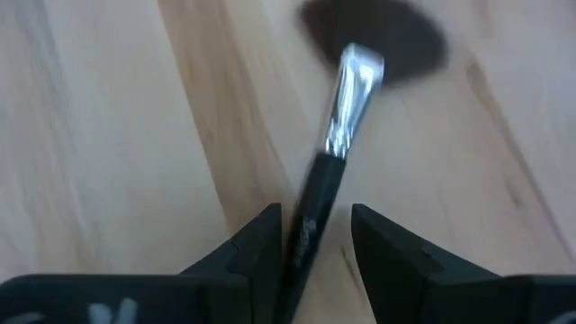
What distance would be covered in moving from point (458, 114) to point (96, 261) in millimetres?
151

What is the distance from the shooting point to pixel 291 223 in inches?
4.28

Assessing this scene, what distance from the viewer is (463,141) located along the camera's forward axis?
122 millimetres

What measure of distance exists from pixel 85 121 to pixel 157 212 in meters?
0.044

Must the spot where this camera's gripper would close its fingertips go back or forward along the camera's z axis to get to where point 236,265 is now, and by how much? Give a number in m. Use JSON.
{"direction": "back", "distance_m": 0.047}

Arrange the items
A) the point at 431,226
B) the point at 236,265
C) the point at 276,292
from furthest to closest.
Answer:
the point at 431,226 → the point at 276,292 → the point at 236,265

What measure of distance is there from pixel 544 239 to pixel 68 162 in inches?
7.34

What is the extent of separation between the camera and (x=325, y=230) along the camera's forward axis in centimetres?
11.0

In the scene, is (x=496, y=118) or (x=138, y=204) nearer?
(x=138, y=204)

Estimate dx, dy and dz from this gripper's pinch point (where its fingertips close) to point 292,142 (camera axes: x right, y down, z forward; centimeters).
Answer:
(-0.9, -2.6, 0.5)

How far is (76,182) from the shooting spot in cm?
10.4

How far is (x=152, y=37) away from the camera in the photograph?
0.116 meters

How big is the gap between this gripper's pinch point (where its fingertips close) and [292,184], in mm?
14

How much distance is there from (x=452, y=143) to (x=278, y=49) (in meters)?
0.082

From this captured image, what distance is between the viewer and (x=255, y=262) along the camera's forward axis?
6.4 cm

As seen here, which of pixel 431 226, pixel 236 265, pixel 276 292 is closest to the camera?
pixel 236 265

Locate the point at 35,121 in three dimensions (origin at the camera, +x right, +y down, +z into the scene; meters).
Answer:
(-0.093, -0.015, 0.106)

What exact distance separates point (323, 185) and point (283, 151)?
0.067 ft

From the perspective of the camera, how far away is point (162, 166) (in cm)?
10.8

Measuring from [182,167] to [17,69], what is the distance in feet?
0.238

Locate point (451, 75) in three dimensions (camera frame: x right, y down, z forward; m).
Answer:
(0.071, -0.039, 0.127)

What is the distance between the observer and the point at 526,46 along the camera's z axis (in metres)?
0.133

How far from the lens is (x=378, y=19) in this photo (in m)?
0.128

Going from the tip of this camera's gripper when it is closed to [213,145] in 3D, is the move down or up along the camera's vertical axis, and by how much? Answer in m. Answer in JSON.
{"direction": "up", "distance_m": 0.025}

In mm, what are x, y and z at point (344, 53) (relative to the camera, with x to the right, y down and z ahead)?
(23, -46, 122)

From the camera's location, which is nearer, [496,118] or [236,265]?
[236,265]
